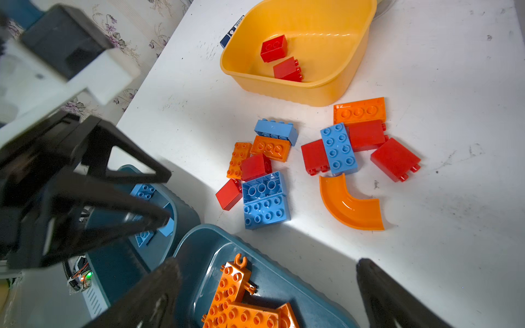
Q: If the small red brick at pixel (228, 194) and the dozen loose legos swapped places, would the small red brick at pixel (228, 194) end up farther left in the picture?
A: no
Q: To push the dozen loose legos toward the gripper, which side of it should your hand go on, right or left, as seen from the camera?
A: right
